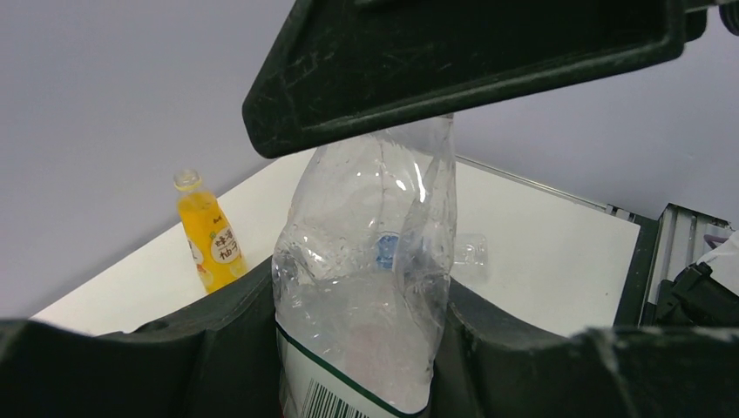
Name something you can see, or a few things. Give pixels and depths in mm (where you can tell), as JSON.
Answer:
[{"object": "clear bottle", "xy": [471, 256]}, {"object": "yellow-orange juice bottle", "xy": [209, 233], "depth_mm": 480}]

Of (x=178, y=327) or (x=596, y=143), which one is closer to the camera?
(x=178, y=327)

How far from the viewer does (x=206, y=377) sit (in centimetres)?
6.5

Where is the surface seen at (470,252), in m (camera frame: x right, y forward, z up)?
(0.173, 0.635, -0.066)

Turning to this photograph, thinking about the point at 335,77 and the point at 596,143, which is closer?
the point at 335,77

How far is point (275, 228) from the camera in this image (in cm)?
69.0

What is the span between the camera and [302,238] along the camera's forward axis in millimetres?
94

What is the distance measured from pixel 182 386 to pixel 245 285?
0.05 metres

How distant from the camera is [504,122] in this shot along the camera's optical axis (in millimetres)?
800

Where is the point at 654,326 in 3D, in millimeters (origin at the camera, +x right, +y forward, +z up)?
(396, 515, -156)

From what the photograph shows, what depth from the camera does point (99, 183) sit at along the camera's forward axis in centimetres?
57.5

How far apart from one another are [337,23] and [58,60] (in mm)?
581

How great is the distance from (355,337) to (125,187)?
0.66 metres

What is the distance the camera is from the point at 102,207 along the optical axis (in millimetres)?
592

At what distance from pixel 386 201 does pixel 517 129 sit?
0.79m

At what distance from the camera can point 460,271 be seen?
23.91 inches

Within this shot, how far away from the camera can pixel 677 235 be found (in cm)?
65.2

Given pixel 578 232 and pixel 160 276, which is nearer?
pixel 160 276
